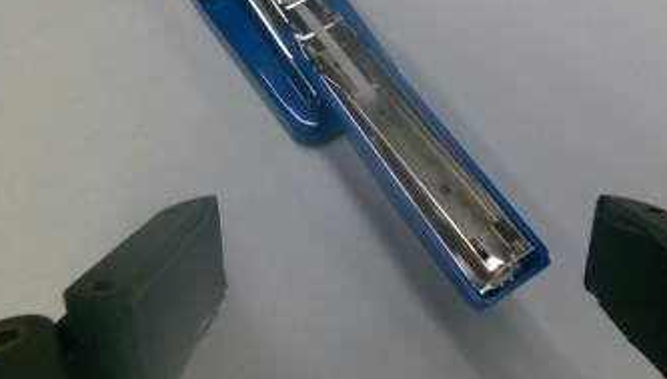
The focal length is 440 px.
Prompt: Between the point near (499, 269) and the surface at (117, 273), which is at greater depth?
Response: point near (499, 269)

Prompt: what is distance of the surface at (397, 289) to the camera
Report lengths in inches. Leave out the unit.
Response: 5.7

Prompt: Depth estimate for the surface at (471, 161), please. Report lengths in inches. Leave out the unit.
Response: 4.9

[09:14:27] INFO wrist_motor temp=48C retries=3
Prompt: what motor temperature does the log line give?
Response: the log gives a wrist motor temperature of 48C.

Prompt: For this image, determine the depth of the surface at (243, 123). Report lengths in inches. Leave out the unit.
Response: 7.0

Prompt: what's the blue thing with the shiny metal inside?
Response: a stapler

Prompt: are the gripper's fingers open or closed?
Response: open

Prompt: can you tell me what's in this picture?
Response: a blue stapler with its metal insides showing lies on a pale surface, with dark gripper fingers on either side.

